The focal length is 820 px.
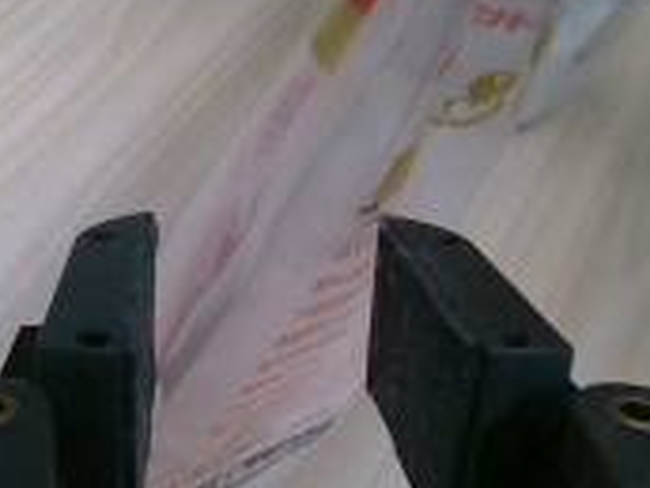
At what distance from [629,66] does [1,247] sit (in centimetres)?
26.6

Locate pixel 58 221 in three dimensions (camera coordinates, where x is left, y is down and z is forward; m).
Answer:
(0.083, -0.007, 0.247)

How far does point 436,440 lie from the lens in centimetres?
9.0

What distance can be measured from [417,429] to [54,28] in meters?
0.242

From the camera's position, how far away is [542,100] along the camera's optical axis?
0.313 meters

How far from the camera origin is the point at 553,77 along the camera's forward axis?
0.993ft

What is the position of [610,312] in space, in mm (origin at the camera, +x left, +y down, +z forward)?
(-94, 23, 288)

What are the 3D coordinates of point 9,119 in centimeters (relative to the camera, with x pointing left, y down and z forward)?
(10.4, -4.1, 26.2)

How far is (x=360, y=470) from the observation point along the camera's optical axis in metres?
0.230

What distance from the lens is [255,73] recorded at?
0.999 feet

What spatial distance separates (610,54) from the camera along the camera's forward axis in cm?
36.5

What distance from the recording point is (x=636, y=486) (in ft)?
0.223

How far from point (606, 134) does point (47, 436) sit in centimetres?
30.4

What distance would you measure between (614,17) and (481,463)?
232mm

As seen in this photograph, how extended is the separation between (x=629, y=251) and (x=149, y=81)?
0.589 ft

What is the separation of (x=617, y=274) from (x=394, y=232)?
206mm

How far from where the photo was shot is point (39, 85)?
0.898ft

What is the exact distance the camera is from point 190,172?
27.1 centimetres
